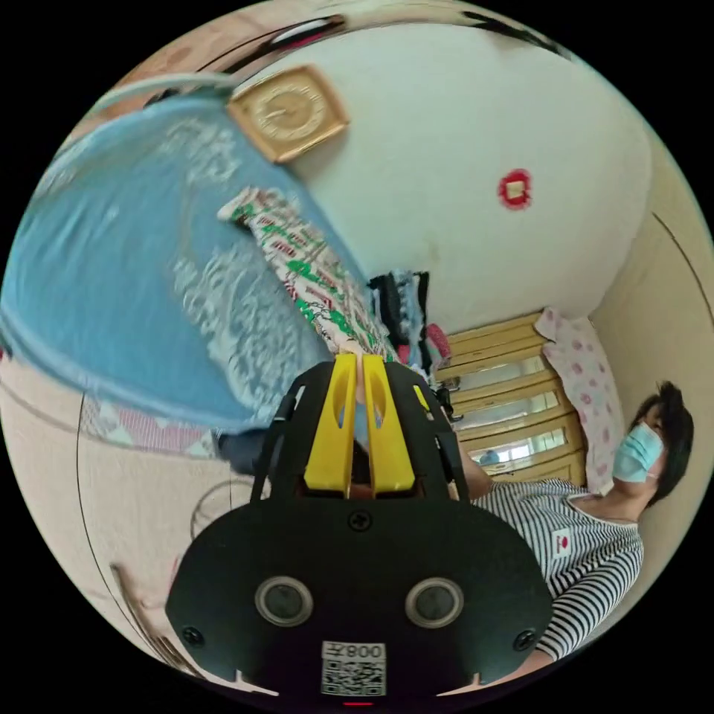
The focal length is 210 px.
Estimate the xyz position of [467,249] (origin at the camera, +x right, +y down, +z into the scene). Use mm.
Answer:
(707, -745, 1159)

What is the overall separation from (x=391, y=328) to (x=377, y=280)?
1.144 ft

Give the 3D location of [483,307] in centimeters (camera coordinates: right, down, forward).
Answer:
(115.7, -51.3, 172.6)

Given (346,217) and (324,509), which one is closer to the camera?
(324,509)

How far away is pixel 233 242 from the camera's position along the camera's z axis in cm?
38.6

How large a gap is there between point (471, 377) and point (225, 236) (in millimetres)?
2086

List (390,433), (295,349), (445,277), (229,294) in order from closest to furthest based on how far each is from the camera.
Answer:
(390,433)
(229,294)
(295,349)
(445,277)

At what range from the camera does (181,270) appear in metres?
0.269

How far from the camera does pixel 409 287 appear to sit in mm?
1170

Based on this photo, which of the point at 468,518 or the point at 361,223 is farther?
the point at 361,223

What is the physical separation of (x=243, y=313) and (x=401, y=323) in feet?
3.020

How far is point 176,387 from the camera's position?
250 mm

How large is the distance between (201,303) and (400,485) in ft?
1.366

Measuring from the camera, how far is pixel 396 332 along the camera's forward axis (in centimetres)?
124.2

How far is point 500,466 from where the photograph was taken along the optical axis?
1514 millimetres

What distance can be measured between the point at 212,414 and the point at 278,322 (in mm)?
277

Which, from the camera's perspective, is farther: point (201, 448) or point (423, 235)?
point (423, 235)

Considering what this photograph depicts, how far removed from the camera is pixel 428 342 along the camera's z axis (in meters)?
1.675

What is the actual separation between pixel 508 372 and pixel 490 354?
0.840 feet

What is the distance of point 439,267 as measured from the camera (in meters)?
1.311

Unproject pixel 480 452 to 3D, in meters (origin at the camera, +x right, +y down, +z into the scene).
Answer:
(1.107, 0.829, 1.633)

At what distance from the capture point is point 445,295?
1584mm

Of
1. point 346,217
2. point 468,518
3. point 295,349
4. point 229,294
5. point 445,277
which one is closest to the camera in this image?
point 468,518
